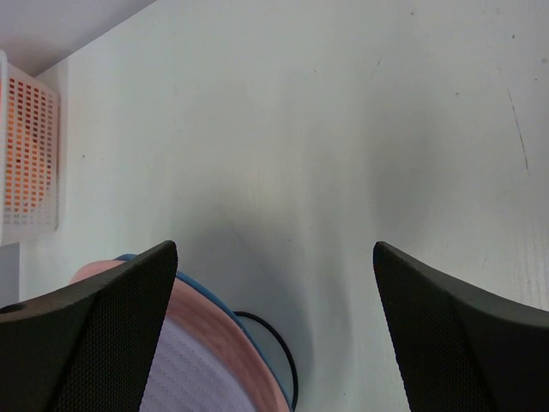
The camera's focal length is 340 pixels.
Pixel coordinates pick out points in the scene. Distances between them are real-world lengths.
Straight-line distance, the spot at [499, 268] to the spot at [154, 128]?
=> 46.2 centimeters
Straight-line distance, the spot at [99, 63] to the spot at [194, 233]?
=> 38.2 centimeters
Straight-line distance, the spot at [315, 21] to the spot at [238, 198]?
=> 21.8 centimeters
